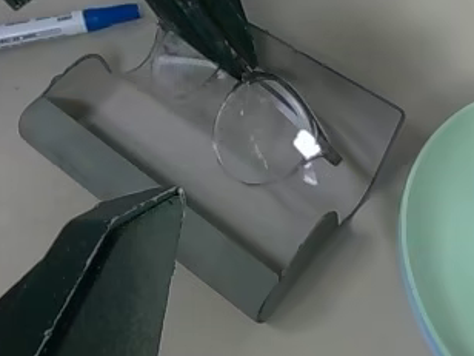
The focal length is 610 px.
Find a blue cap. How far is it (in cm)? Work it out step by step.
Location: (100, 17)
Edges: (86, 21), (138, 8)
Apparent span = sqrt((138 - 86)^2 + (21 - 8)^2) = 54 px
True span: about 2.9 cm
Depth = focal length * true span / apparent span = 610 * 2.9 / 54 = 32.8 cm
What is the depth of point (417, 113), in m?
0.320
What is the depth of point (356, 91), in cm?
31.4
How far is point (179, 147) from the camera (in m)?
0.292
